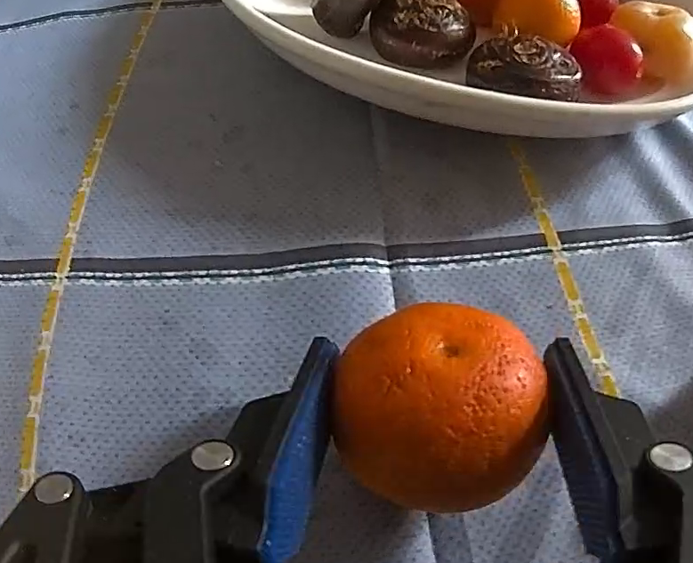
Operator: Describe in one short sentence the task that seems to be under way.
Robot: A gripper seems to be picking up or moving a piece of citrus fruit near a plate of produce.
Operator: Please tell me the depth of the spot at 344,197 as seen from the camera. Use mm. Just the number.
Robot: 176
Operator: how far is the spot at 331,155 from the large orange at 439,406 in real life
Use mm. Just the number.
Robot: 116
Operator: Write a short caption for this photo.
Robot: Orange citrus fruit between gripper jaws
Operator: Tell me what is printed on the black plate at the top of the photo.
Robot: The plate at the top is white rather than black, and no print is visible on it.
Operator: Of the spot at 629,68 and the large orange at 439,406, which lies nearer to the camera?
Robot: large orange at 439,406
